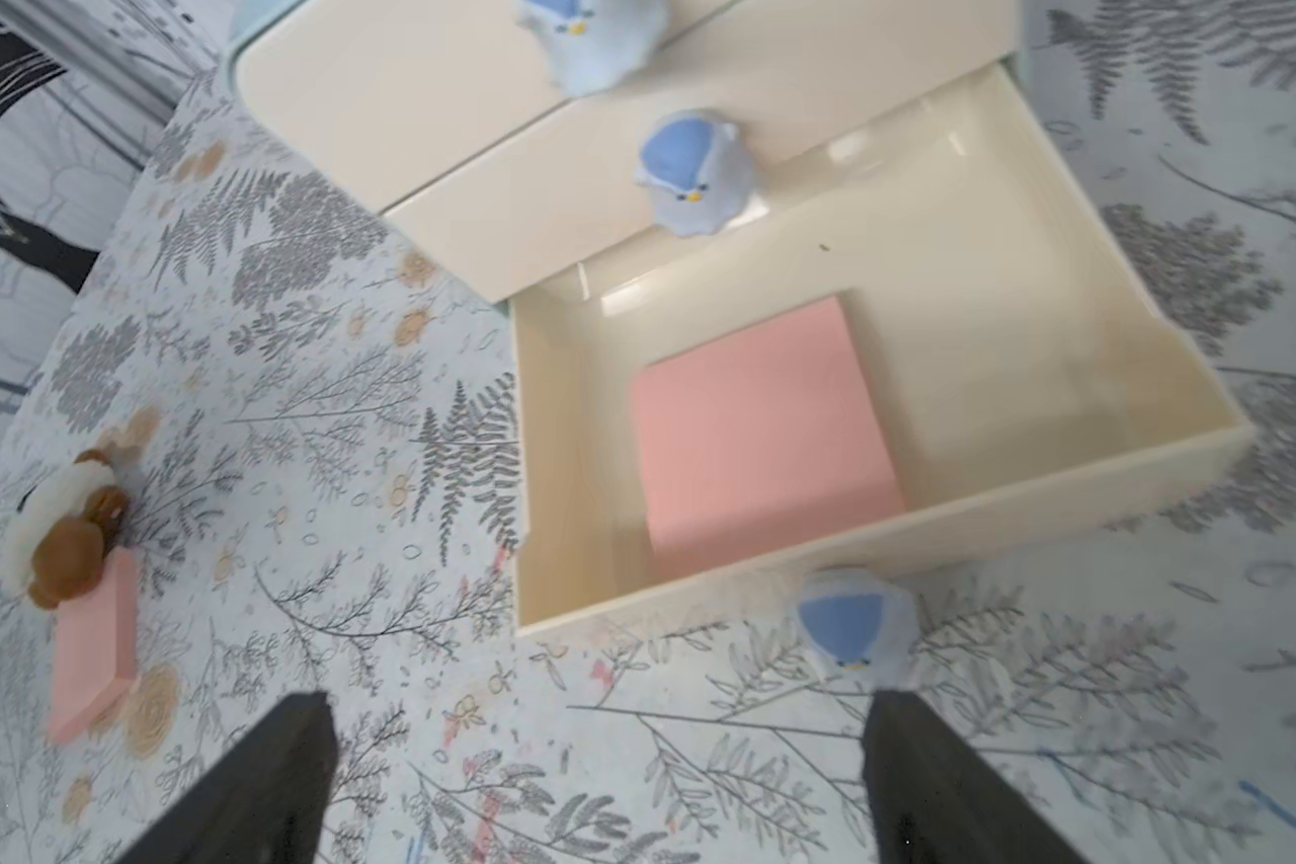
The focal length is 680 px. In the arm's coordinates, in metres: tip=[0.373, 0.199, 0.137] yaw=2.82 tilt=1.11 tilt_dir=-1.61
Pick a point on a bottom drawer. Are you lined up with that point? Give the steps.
Bottom drawer: pixel (1056, 410)
Where the gripper would land if lowered vertically: (822, 772)
Offset right in the image ≈ 0.080 m
Offset up in the image ≈ 0.080 m
Image right, in the arm's axes = (cos(yaw), sin(yaw)) = (cos(2.82), sin(2.82)) = (-0.949, 0.316)
Image up, in the arm's axes = (-sin(yaw), cos(yaw)) = (-0.316, -0.949)
Move = offset right × image right + offset up × image up = 0.080 × (-0.949, 0.316) + 0.080 × (-0.316, -0.949) = (-0.101, -0.051) m
Goal = tip + move = (0.373, 0.199) + (-0.101, -0.051) = (0.272, 0.148) m
Distance to move = √((-0.101)² + (-0.051)²) = 0.113 m
Lined up (within 0.02 m)? 0.113 ≥ 0.02, so no
